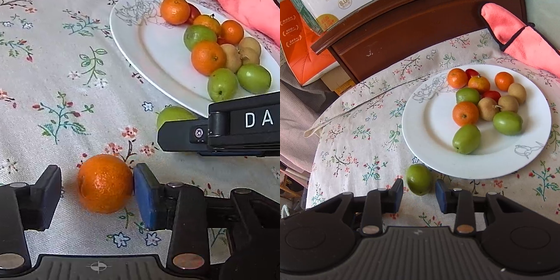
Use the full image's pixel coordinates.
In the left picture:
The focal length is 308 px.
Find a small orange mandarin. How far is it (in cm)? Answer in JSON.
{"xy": [105, 182], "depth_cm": 14.0}
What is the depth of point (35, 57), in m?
0.24
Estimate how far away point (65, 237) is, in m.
0.15
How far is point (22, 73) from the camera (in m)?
0.23
